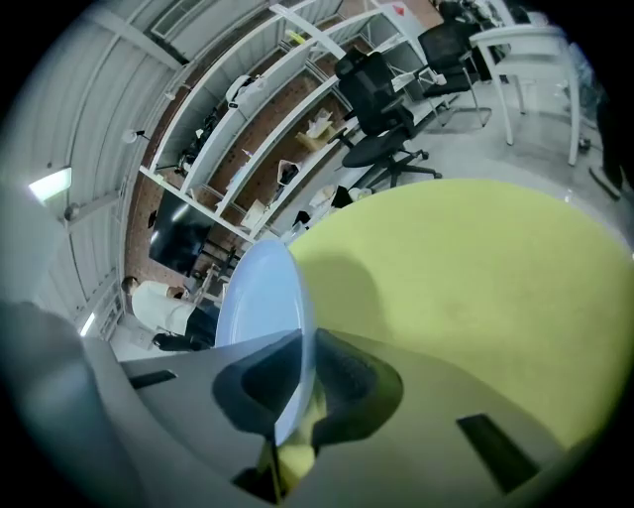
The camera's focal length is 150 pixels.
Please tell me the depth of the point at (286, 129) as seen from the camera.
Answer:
Depth: 143.7 centimetres.
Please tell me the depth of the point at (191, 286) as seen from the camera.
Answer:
Depth: 201.1 centimetres.
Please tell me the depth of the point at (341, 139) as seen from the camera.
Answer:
Depth: 106.5 centimetres.
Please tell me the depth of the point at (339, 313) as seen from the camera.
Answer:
Depth: 13.5 centimetres.
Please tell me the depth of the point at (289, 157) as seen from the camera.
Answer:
Depth: 166.0 centimetres.
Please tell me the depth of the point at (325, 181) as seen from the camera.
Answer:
Depth: 190.1 centimetres.
